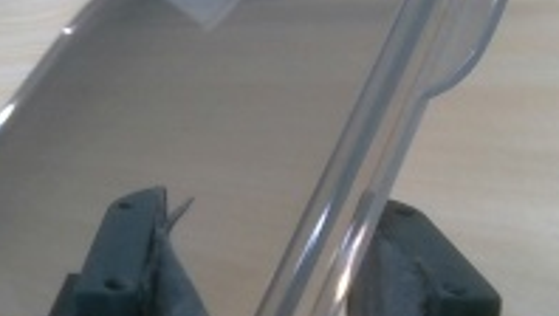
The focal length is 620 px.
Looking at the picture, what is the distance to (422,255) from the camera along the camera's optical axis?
85 millimetres

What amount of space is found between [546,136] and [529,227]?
0.101 feet

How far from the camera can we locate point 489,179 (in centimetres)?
18.5

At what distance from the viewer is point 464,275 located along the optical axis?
8.0 centimetres

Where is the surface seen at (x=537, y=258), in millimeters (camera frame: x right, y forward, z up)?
(65, 163, -26)

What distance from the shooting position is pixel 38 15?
1.456ft

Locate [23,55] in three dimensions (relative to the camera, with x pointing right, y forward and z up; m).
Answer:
(-0.177, 0.412, 0.072)

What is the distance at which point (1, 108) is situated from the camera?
37.4 cm

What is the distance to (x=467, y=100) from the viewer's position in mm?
208

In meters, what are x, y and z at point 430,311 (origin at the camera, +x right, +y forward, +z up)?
(0.018, 0.075, -0.019)

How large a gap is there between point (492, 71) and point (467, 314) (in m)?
0.151

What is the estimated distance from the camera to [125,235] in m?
0.088

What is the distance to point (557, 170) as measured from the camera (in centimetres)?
17.7

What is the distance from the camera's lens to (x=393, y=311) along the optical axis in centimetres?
8.6
